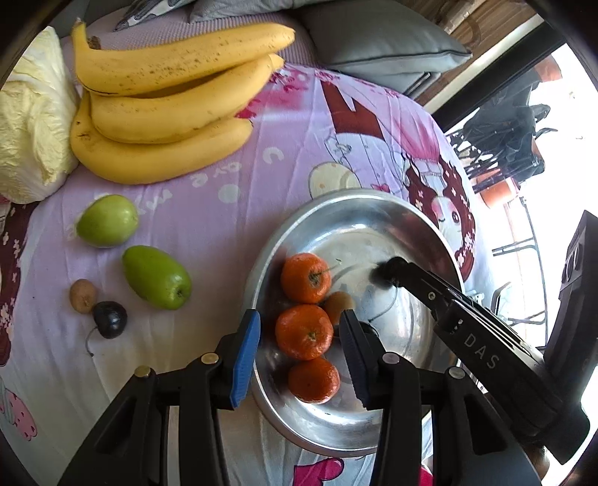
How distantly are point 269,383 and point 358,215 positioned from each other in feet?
0.51

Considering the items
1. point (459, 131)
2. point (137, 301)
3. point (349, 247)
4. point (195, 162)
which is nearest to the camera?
point (137, 301)

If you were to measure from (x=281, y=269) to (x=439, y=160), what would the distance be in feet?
1.05

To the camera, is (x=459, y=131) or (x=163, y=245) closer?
(x=163, y=245)

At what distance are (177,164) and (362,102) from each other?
0.890 feet

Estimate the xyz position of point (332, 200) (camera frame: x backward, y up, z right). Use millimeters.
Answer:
(-173, 44, 27)

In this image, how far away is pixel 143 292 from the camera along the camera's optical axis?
12.2 centimetres

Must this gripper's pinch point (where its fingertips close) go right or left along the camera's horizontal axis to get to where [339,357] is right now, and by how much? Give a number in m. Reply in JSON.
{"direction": "right", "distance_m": 0.036}

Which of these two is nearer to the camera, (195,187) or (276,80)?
(195,187)

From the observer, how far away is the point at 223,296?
0.16 meters

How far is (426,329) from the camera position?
21.5 cm

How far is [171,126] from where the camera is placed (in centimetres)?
12.5

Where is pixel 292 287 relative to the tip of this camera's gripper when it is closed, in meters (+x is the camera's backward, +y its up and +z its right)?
(-0.025, 0.014, -0.004)

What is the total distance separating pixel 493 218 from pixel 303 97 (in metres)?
1.74

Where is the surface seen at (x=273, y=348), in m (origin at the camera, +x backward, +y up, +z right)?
(-0.157, -0.066, -0.018)

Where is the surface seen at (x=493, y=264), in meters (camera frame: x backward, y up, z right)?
(-0.290, -0.013, 0.340)

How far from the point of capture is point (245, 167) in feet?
0.62

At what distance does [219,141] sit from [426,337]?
28.2 cm

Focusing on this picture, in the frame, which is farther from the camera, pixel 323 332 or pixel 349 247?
pixel 349 247

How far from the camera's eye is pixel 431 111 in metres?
0.62

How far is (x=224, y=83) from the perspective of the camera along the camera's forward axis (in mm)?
133

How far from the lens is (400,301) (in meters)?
0.21

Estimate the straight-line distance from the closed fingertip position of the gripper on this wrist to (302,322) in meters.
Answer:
0.02

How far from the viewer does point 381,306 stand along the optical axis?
0.671 feet

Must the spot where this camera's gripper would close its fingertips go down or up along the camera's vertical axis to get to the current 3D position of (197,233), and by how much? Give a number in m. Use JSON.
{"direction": "up", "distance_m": 0.053}

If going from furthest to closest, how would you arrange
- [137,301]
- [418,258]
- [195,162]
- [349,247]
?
[418,258]
[349,247]
[195,162]
[137,301]

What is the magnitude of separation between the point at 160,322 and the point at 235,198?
113mm
